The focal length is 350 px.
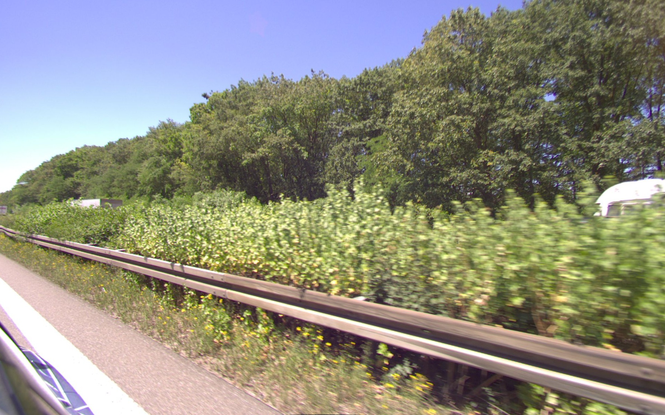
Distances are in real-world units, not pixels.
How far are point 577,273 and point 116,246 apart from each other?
9070mm

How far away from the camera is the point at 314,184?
1839 inches

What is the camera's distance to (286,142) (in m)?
44.2

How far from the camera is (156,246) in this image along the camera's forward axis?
346 inches

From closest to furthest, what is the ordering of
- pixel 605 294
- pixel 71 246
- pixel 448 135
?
pixel 605 294, pixel 71 246, pixel 448 135

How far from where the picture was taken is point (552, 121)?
22.7m

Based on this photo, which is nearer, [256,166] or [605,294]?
[605,294]

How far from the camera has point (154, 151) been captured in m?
74.2

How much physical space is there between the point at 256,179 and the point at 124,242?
49038 mm

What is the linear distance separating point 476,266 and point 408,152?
34977 mm

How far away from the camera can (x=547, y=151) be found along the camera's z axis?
2688 cm

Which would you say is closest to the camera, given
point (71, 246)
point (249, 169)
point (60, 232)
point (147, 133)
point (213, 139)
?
point (71, 246)

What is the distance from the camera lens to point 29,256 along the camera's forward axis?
10.5 m

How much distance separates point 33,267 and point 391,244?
10482mm

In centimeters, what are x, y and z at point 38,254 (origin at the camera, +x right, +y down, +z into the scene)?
(-887, 144, 1063)

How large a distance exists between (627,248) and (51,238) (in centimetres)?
1247

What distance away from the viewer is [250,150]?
52.4 m

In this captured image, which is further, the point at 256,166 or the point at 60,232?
the point at 256,166

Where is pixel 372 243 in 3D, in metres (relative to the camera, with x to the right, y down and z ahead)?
(0.43, 0.35, 3.31)

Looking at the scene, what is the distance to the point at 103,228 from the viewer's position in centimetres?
870

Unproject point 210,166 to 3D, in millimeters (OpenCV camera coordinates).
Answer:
(-21876, -7256, 64778)

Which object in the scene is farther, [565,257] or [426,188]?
[426,188]

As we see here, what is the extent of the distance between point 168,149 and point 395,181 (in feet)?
200
